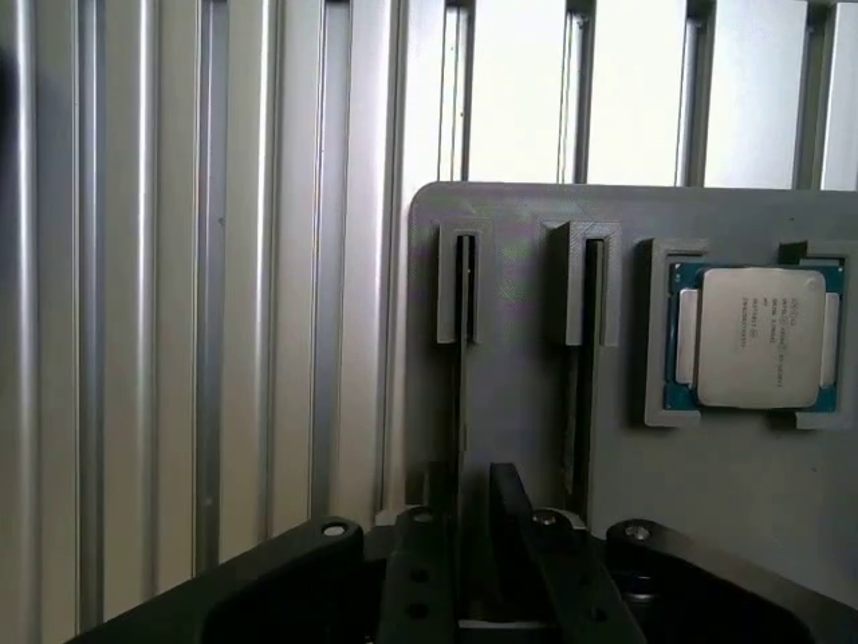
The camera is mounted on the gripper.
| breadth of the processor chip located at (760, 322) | 3.8 cm. |
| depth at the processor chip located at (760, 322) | 15.7 cm. |
